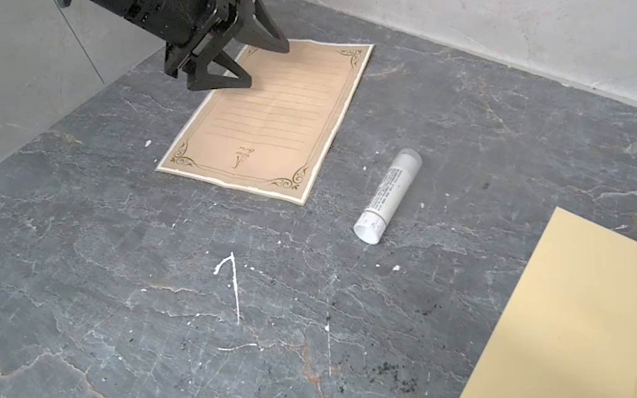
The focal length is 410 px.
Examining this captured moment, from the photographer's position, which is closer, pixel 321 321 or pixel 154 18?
pixel 321 321

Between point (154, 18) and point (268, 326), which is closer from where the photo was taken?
point (268, 326)

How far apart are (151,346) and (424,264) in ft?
0.795

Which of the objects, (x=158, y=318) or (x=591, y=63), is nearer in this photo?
(x=158, y=318)

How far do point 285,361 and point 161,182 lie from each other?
245 mm

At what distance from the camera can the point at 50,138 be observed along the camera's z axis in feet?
1.765

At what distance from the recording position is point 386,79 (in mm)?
515

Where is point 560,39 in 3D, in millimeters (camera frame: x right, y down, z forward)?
(273, -169, 471)

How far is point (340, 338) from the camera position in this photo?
33.1 cm

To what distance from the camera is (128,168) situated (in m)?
0.483

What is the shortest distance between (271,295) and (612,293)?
27.5cm

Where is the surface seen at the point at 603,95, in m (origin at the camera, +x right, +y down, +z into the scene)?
(0.315, -0.107, 0.459)

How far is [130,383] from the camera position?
33.2cm

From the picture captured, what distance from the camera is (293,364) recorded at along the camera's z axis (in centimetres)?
32.3

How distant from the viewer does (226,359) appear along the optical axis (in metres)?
0.333

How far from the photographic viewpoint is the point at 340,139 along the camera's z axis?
0.463 meters

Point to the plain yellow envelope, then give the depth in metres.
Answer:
[604,350], 0.298 metres

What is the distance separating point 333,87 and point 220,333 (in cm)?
30.8
